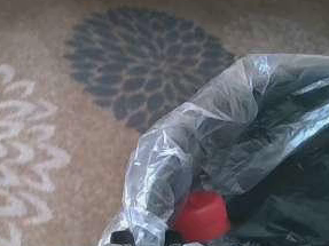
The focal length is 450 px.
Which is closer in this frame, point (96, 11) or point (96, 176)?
point (96, 176)

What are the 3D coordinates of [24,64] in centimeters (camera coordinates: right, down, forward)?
(-23.3, -9.8, 73.8)

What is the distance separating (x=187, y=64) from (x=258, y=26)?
0.281 m

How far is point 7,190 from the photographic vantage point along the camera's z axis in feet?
1.880

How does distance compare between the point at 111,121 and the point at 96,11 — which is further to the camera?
the point at 96,11

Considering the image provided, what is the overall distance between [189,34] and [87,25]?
0.722 feet

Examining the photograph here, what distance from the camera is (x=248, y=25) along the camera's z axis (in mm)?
1066

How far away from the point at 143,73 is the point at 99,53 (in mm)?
90

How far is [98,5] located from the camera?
92.3cm

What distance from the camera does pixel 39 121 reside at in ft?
2.191

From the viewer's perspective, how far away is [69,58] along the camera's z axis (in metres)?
0.782

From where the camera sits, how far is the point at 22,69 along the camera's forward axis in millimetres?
727

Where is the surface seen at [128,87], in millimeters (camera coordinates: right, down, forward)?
(-65, -61, 784)

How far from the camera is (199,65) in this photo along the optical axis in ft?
2.942

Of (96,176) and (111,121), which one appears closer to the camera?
(96,176)

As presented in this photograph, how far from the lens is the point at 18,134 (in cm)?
63.9

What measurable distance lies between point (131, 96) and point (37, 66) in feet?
0.544
